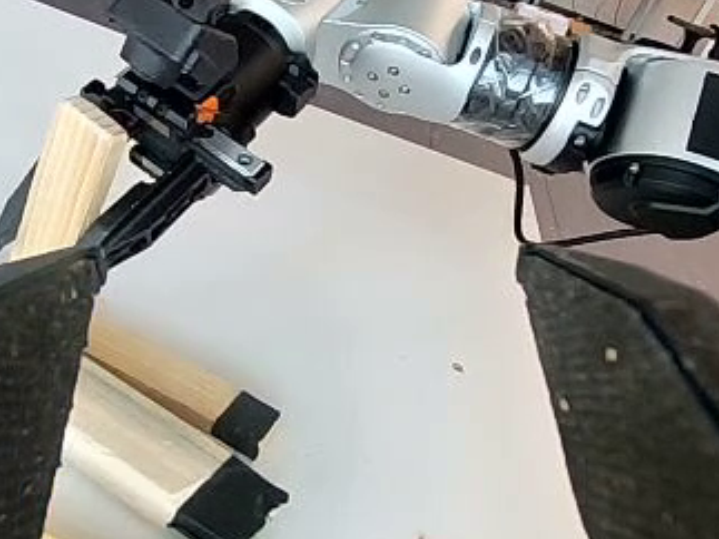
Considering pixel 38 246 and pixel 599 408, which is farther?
pixel 38 246

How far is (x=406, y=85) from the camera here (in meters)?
0.317

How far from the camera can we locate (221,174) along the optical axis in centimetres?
27.8

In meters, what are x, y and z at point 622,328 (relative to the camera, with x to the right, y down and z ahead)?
(0.027, 0.006, 0.075)

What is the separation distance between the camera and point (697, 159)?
306 millimetres

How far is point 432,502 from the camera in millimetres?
334

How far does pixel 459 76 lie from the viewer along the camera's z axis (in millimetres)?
312

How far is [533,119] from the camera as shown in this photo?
1.056 ft

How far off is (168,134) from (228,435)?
13.7 cm

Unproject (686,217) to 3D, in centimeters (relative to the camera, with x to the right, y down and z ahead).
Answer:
(14.6, -2.5, 32.0)

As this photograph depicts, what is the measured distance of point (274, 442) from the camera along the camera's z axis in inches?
12.84

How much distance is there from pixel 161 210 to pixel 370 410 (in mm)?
160

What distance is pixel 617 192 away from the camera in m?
0.326

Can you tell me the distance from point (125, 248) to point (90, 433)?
0.256ft

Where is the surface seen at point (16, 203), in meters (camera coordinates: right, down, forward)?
(-0.143, -0.027, 0.268)

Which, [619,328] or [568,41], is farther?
[568,41]

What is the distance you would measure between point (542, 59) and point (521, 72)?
0.012m

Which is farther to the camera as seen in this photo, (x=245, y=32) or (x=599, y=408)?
(x=245, y=32)

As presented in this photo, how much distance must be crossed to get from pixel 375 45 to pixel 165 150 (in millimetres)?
107

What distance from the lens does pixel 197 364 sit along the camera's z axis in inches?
13.51

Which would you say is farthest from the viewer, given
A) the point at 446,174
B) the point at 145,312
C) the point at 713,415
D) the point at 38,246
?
the point at 446,174

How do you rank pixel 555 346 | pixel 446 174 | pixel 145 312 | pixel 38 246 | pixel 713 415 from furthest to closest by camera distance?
1. pixel 446 174
2. pixel 145 312
3. pixel 38 246
4. pixel 555 346
5. pixel 713 415

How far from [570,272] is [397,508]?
26.1 cm
